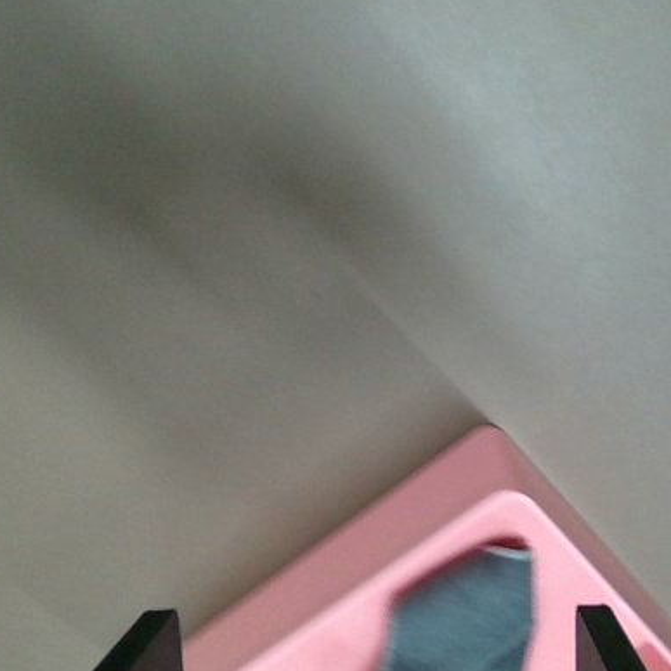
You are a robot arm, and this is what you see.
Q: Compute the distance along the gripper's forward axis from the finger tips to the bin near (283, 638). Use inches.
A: 7.9 in
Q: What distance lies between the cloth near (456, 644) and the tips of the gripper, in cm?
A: 33.1 cm
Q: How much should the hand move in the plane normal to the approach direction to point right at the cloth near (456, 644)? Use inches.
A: 1.4 in right, 6.5 in down
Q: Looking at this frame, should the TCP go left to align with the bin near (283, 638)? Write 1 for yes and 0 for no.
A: 1
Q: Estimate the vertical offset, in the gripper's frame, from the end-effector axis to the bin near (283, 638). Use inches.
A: 4.5 in down
